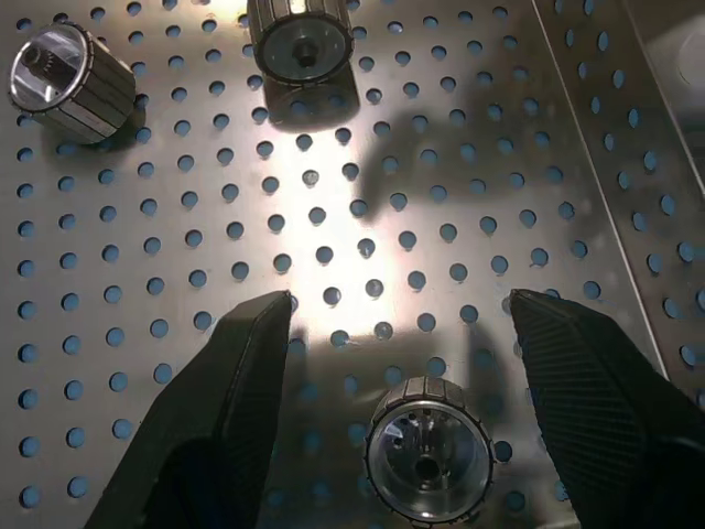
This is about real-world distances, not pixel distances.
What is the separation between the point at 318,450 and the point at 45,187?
128 millimetres

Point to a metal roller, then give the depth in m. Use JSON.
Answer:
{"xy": [429, 464], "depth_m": 0.118}

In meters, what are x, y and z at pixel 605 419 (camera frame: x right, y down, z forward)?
(0.040, 0.024, 0.068)

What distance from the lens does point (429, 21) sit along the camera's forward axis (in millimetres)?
165

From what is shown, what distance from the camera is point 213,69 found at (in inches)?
6.30

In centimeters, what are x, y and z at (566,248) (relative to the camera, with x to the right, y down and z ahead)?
(7.2, -0.6, 14.5)

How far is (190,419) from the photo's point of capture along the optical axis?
0.208 ft

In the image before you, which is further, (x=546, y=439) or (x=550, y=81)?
(x=550, y=81)

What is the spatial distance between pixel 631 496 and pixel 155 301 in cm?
13.3

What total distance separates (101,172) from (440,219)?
118 mm

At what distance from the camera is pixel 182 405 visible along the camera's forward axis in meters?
0.066

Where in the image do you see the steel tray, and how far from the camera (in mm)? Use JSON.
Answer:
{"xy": [332, 231], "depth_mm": 147}

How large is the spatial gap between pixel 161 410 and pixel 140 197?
104 millimetres

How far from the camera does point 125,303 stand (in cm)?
14.1

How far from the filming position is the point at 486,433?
0.389 feet

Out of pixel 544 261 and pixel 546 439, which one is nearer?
pixel 546 439

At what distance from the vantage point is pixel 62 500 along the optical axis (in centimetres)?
12.9

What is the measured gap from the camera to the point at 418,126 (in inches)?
6.13

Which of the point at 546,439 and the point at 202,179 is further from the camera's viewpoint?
the point at 202,179
